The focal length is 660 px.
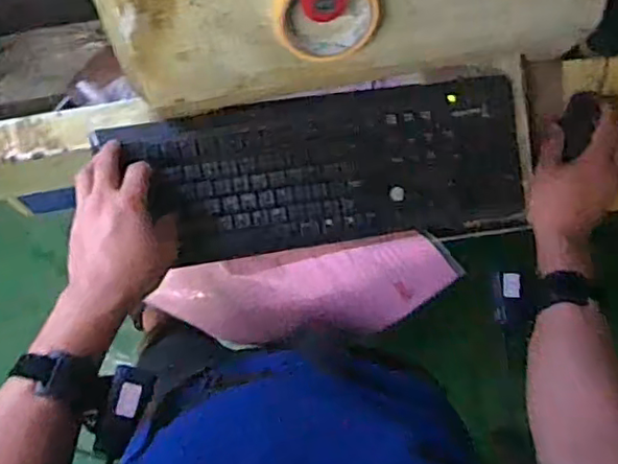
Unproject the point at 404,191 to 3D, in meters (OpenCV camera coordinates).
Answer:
(0.103, -0.043, 0.709)

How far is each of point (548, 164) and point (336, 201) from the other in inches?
9.06

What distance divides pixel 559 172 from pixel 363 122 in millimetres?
213

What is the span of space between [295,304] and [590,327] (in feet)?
0.956

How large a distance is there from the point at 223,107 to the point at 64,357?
29.3 cm

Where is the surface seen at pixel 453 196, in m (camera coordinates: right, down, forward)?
(0.158, -0.038, 0.716)

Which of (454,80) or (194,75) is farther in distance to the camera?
(454,80)

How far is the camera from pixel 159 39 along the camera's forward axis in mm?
585

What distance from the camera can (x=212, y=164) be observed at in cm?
67.7

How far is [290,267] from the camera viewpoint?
70.0 centimetres

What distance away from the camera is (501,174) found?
72.3 centimetres

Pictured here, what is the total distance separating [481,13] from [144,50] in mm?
313

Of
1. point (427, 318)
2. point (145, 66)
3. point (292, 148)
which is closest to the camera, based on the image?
point (145, 66)

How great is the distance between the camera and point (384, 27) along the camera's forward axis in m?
0.610

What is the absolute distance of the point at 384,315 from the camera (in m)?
0.697

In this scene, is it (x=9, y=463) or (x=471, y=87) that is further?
(x=471, y=87)

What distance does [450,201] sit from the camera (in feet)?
2.345

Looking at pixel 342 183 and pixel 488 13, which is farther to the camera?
pixel 342 183

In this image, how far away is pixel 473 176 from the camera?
2.360 feet

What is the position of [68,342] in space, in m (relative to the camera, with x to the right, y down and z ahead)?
(-0.189, 0.086, 0.516)

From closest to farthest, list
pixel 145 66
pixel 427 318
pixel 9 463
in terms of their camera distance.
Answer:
pixel 9 463, pixel 145 66, pixel 427 318

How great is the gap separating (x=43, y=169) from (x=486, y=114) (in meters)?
0.512

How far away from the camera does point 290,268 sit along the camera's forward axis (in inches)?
27.56
